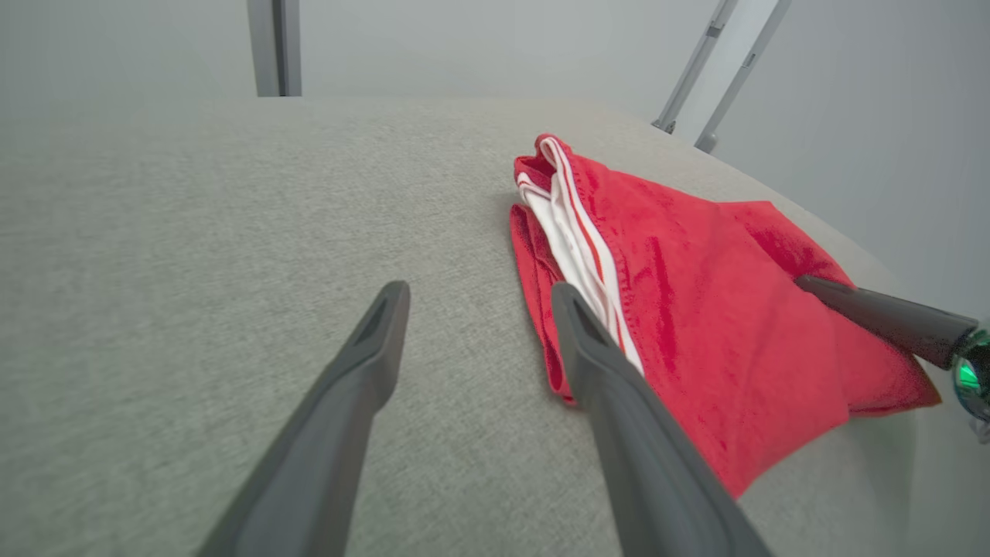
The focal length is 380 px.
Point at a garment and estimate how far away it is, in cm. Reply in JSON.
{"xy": [761, 368], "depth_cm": 16.7}
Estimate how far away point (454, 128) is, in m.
0.30
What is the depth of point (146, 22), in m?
0.43
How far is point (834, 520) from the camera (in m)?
0.14
